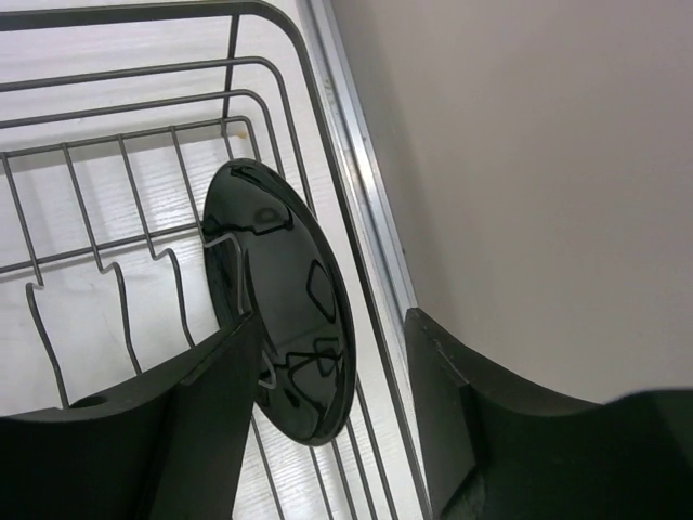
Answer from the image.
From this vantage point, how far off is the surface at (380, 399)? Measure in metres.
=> 0.327 metres
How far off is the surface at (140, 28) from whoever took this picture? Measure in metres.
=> 0.275 metres
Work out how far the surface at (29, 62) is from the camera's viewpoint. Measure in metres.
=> 0.256 metres
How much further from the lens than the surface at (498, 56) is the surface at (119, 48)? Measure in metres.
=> 0.052 metres
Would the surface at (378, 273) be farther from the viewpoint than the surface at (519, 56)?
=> Yes
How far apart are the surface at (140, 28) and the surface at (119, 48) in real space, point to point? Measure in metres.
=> 0.019 metres
